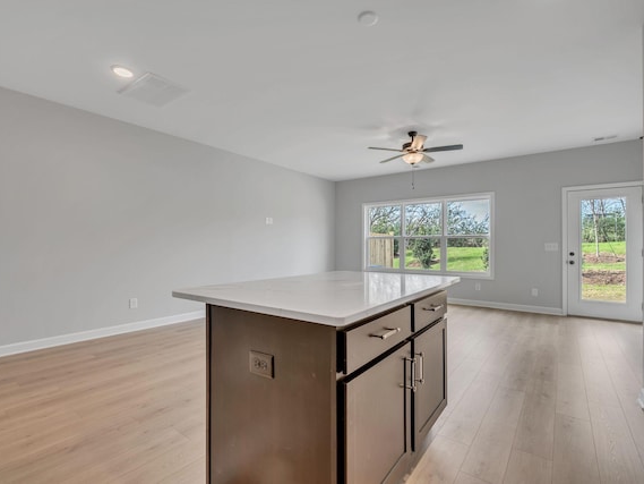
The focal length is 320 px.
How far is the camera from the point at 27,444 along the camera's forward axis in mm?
1739

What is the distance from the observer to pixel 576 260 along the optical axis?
16.2 feet

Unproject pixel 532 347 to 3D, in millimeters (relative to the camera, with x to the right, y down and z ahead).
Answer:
(2241, 1121, 3476)

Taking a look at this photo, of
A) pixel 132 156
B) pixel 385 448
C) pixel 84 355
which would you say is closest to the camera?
pixel 385 448

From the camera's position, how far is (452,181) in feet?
19.8

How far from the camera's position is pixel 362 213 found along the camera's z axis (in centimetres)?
720

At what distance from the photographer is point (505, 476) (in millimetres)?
1542

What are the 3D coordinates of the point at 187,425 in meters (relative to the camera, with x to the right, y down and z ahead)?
(-0.82, 1.11, 1.95)

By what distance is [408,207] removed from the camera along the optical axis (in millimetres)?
6687

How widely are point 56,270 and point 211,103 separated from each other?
2397 mm

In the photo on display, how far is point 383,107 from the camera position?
3.49 metres

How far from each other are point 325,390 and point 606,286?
5.47m

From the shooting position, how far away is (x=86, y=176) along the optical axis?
3.60 m

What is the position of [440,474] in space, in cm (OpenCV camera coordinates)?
(57, 111, 156)

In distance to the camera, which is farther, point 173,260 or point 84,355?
point 173,260

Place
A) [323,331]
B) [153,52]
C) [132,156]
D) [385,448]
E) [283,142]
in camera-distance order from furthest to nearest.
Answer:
1. [283,142]
2. [132,156]
3. [153,52]
4. [385,448]
5. [323,331]

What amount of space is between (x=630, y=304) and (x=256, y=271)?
18.2 ft

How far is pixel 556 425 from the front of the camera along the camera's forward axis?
1.98m

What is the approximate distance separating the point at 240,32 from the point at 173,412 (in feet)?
8.58

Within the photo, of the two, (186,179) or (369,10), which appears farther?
(186,179)

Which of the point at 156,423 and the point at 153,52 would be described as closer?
the point at 156,423

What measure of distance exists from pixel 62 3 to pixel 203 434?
9.07 feet

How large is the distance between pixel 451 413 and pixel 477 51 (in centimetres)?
262
